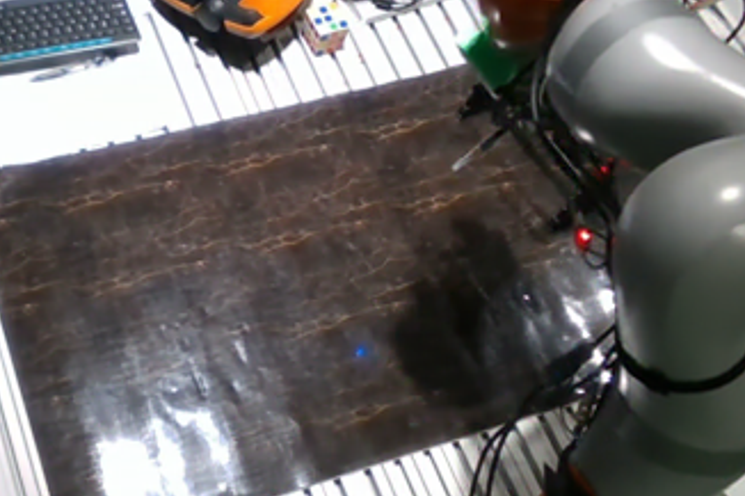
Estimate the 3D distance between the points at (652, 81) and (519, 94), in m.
0.412
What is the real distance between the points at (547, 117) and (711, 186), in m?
0.573
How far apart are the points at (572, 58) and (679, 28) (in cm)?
8.7
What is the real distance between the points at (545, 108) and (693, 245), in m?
0.594
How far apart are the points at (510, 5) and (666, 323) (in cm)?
38.7
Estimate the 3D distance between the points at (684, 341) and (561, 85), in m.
0.264
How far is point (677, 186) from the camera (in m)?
0.742
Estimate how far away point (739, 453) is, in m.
0.854
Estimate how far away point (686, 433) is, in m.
0.848
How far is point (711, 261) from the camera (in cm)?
72.1
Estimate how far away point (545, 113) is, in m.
1.278
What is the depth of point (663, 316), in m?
0.763
